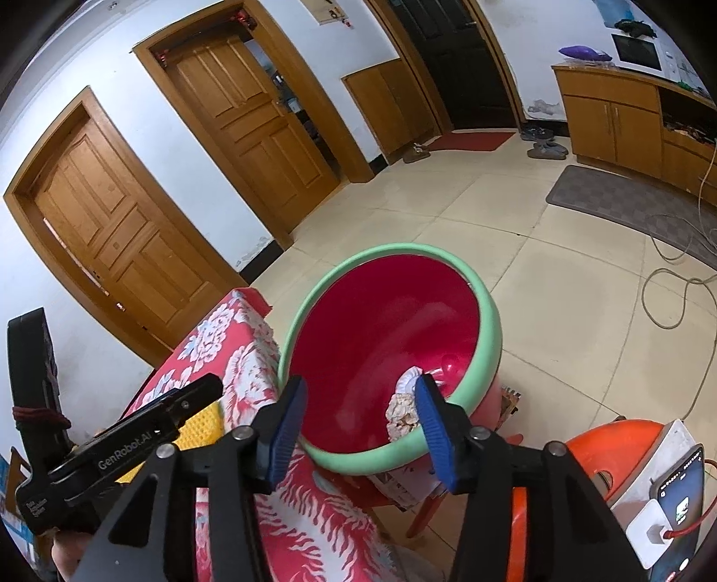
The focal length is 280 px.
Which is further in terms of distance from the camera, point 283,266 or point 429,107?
point 429,107

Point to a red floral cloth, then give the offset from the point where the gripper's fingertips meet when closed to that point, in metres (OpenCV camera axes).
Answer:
[233,358], offset (-0.161, 0.024, 0.192)

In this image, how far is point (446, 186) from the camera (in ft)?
4.82

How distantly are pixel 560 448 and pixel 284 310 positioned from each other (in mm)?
1443

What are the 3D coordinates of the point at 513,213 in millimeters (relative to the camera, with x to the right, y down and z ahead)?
(692, -441, 1043)

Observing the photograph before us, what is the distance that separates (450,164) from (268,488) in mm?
2016

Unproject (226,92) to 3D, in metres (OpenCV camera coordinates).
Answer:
(-1.007, -1.673, 1.409)

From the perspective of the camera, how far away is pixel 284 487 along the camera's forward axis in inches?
6.78

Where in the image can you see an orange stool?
(619, 441)

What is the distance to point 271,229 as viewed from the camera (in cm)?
182.6

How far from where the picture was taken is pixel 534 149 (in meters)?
1.26

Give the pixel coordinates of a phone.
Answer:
[684,502]

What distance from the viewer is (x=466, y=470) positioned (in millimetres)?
64

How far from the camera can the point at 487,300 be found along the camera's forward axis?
205 mm

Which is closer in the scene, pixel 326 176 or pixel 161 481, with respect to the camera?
pixel 161 481

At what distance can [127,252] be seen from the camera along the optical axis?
143.3 cm

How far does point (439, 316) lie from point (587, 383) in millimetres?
527

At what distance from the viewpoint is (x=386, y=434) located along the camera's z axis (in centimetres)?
41.0

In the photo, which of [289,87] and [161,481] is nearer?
[161,481]

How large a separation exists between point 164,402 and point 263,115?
235.3 centimetres
